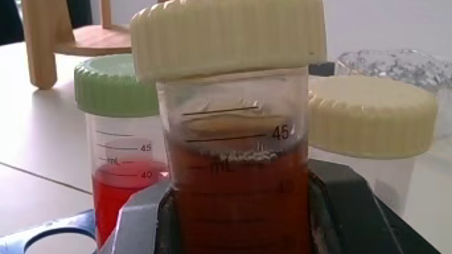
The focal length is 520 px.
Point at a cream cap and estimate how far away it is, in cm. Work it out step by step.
Pixel: (251, 29)
Endpoints: (131, 42), (324, 22)
Size in the image = √((324 - 131)² + (42 - 22)²) = 194 px
True size ≈ 3.1 cm
Distance = focal length × true size / size in the image = 520 × 3.1 / 194 = 8.3 cm
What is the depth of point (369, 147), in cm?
12.7
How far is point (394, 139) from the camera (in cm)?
12.6
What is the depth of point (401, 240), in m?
0.07
